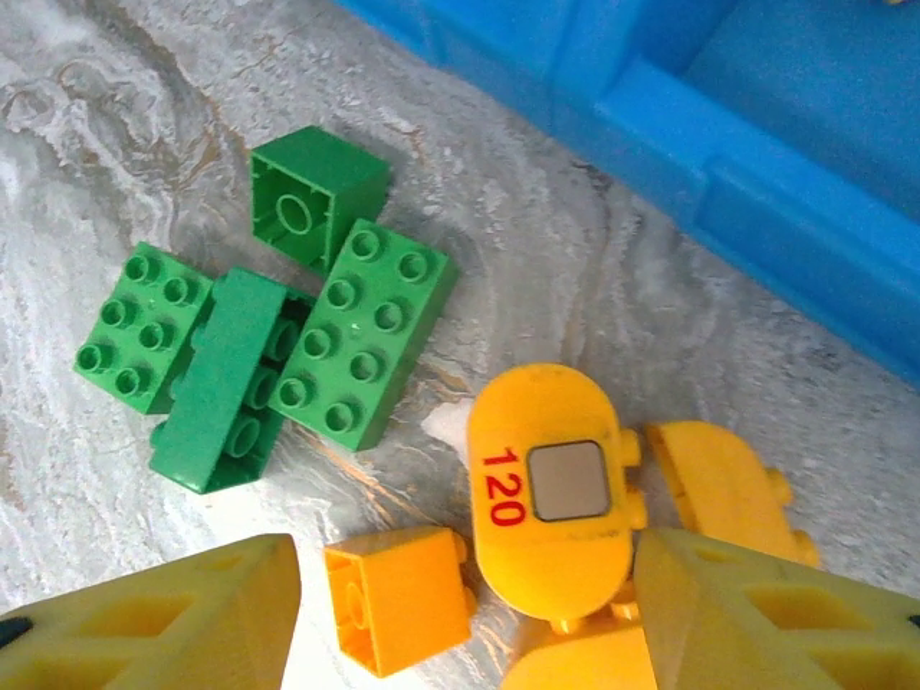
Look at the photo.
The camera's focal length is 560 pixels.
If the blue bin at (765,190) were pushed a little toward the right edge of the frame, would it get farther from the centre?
Yes
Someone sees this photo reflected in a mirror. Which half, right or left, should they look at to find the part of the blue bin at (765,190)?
Left
